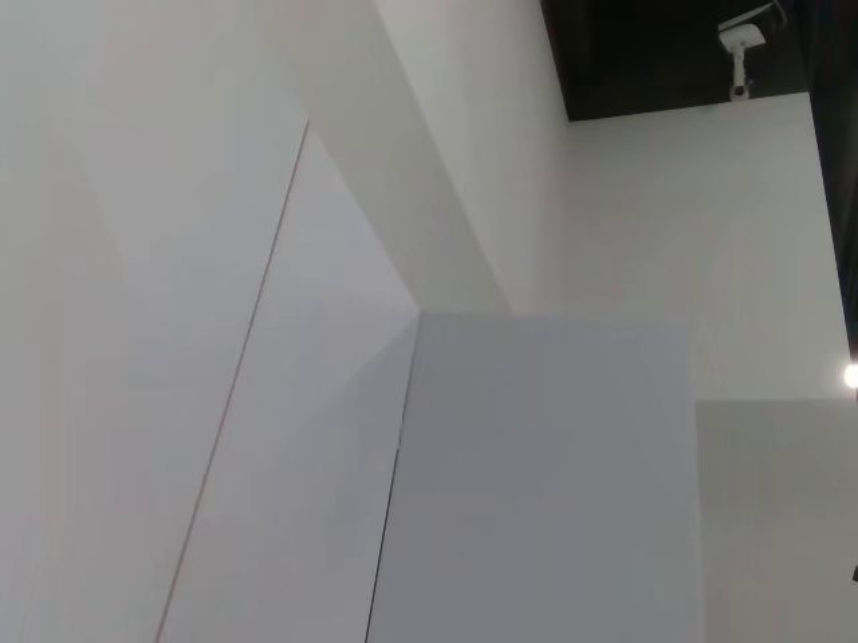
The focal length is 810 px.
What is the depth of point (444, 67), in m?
1.50
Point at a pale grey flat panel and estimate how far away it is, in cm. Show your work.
Location: (550, 481)
Opposite edges: (396, 478), (696, 478)
Span in the image = 696 - 396 = 300 px
Actual span ≈ 38.0 cm
Depth = focal length · actual span / span in the image = 810 · 38.0 / 300 = 102.6 cm
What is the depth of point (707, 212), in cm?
235.2
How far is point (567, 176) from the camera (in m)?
2.56
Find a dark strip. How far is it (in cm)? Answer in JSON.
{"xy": [670, 54], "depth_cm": 249.9}
